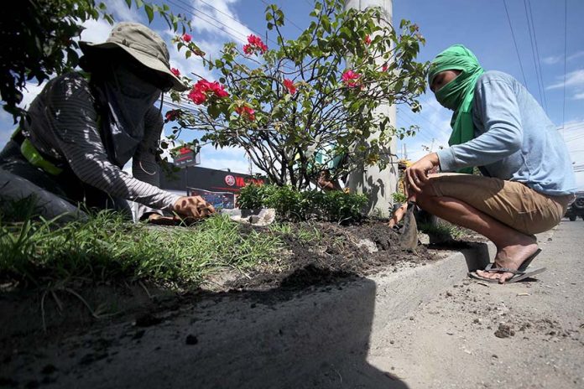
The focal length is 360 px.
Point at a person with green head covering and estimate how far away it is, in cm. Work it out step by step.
Pixel: (501, 162)
Edges: (459, 44), (524, 277)
Size in pixels = √((524 - 459)² + (277 - 44)²) = 242 px
Physical size ≈ 84.2 cm
Distance = focal length × physical size / size in pixels = 360 × 84.2 / 242 = 125.3 cm
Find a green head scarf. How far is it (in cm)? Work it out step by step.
Pixel: (458, 90)
Edges: (455, 44), (465, 172)
Size in pixels = √((465 - 455)² + (172 - 44)²) = 128 px
Physical size ≈ 47.7 cm
Distance = focal length × physical size / size in pixels = 360 × 47.7 / 128 = 134.2 cm
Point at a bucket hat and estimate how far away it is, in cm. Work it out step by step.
Pixel: (138, 49)
Edges: (80, 41), (187, 88)
Size in pixels = √((187 - 80)² + (88 - 41)²) = 117 px
Physical size ≈ 35.3 cm
Distance = focal length × physical size / size in pixels = 360 × 35.3 / 117 = 108.6 cm
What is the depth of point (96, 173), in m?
0.967
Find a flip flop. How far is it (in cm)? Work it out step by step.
Pixel: (515, 272)
Edges: (468, 276), (544, 267)
Size in pixels = √((544 - 468)² + (276 - 267)²) = 77 px
Physical size ≈ 26.5 cm
Distance = focal length × physical size / size in pixels = 360 × 26.5 / 77 = 123.9 cm
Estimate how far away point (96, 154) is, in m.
0.973
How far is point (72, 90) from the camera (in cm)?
100.6
